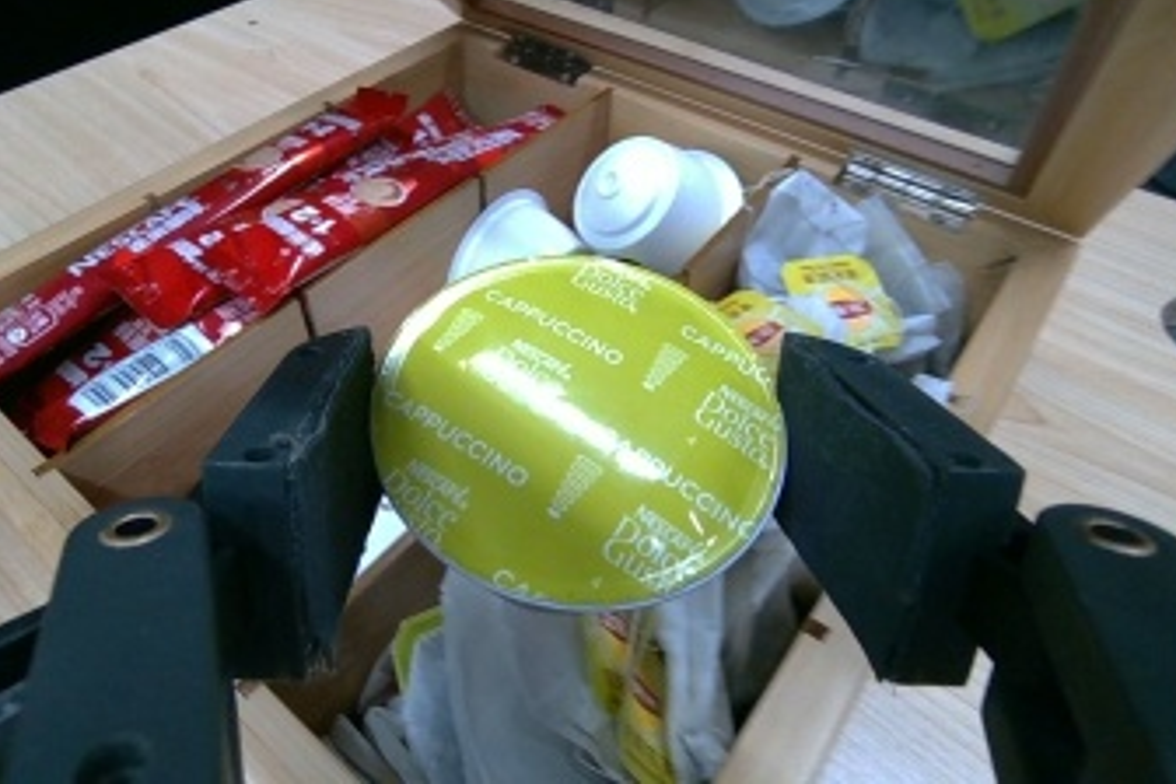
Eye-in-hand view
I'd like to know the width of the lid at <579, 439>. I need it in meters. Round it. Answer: approx. 0.05 m
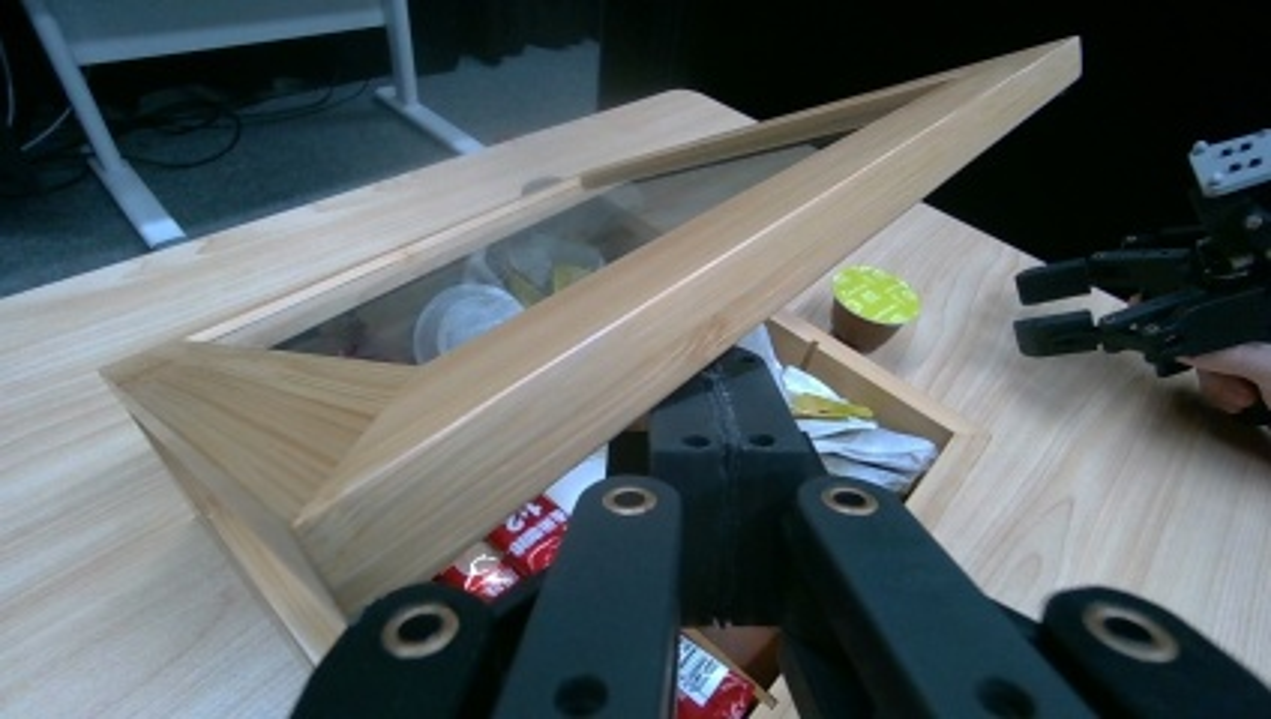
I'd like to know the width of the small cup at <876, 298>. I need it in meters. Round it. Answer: approx. 0.05 m
